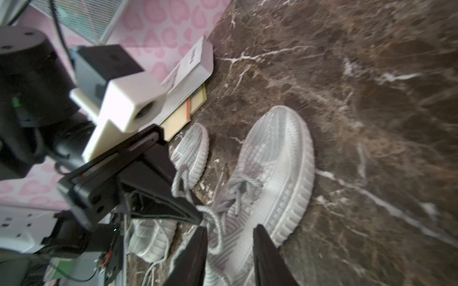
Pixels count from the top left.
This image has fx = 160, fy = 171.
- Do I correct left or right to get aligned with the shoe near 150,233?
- left
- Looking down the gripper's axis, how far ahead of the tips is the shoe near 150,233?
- 11.3 cm
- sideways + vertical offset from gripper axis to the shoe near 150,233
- left: 13.0 cm; down: 15.8 cm
